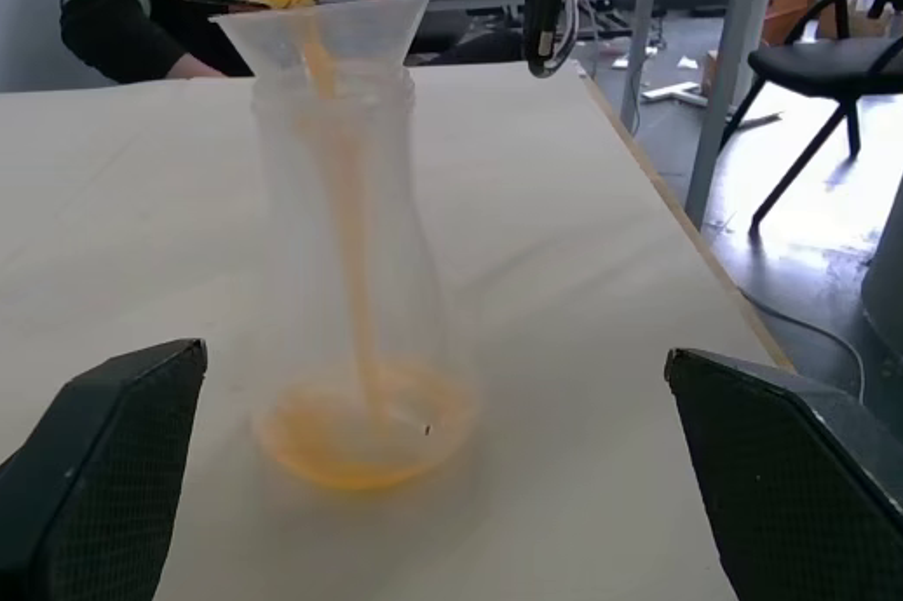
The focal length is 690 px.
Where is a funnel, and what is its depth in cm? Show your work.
Location: (394, 21)
Endpoints: (234, 45), (415, 29)
Apparent size = √((415 - 234)² + (45 - 29)²) = 182 px
True size ≈ 4.6 cm
Depth = focal length · true size / apparent size = 690 · 4.6 / 182 = 17.4 cm
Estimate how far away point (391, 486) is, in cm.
24.1
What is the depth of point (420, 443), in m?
0.255
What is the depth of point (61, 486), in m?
0.062
